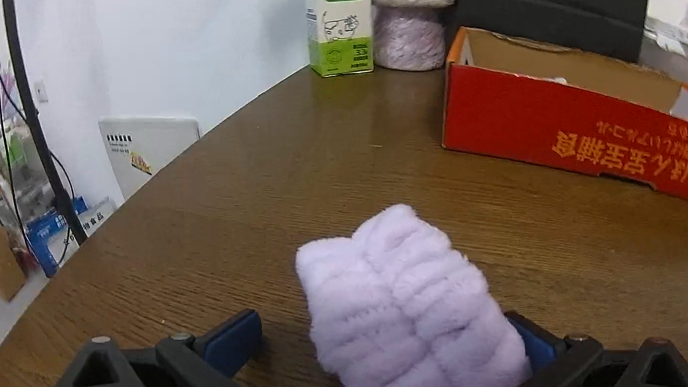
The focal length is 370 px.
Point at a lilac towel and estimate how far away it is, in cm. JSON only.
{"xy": [410, 329], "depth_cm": 10.8}
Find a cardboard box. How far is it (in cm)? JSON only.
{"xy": [526, 100], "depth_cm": 24.0}
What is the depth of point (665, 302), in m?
0.16
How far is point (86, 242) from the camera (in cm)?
19.7
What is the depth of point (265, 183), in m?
0.25
